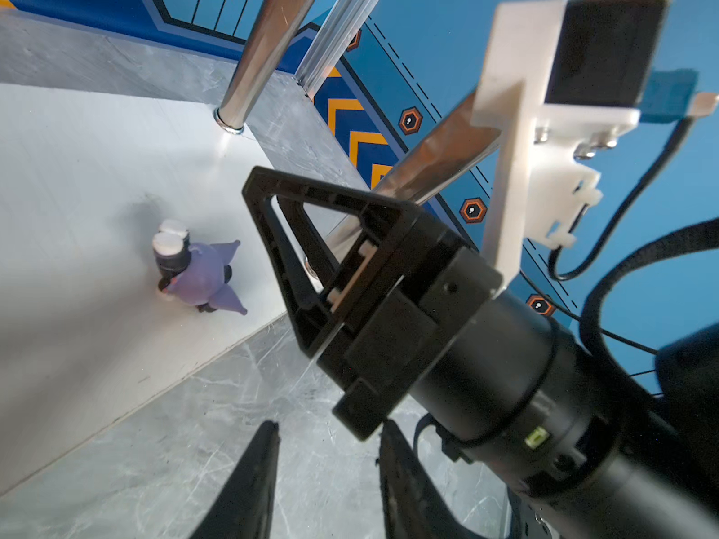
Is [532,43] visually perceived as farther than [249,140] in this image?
No

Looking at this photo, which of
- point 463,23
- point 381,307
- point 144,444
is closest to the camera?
point 381,307

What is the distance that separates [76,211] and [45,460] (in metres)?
0.119

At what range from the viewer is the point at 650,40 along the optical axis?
99 millimetres

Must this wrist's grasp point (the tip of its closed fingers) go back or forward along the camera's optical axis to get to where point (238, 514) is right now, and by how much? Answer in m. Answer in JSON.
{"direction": "back", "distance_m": 0.038}

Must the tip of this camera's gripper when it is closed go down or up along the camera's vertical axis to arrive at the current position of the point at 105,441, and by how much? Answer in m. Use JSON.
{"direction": "down", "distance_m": 0.051}

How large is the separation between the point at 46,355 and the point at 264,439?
0.415 feet

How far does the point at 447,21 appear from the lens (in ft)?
1.665

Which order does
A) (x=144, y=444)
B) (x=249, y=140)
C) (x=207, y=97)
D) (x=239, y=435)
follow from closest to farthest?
(x=144, y=444) → (x=239, y=435) → (x=249, y=140) → (x=207, y=97)

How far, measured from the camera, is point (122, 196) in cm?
17.9

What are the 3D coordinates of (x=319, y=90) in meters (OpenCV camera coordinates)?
(-0.090, -0.366, 0.649)

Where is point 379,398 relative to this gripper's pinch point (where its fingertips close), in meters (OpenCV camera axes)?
(0.016, -0.012, -0.001)

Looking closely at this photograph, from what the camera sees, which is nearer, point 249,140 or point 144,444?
point 144,444

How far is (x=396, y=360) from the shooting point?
0.305 ft

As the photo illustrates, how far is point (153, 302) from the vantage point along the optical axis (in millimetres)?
166

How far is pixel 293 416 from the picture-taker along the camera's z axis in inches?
10.55

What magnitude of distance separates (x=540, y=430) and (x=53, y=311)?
8.32 inches

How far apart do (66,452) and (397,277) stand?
0.155 metres

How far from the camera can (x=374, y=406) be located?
95 millimetres

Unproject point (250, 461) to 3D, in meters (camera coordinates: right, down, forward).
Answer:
(-0.027, 0.044, 0.072)

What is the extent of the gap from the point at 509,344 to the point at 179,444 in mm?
216

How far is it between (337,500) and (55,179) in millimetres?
301

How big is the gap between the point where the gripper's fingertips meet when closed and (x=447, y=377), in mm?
44

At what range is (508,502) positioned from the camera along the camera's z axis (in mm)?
434

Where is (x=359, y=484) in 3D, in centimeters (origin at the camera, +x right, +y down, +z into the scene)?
(-0.2, 18.7, 28.5)

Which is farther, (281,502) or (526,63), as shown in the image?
(281,502)

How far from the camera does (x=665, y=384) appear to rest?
0.102 m
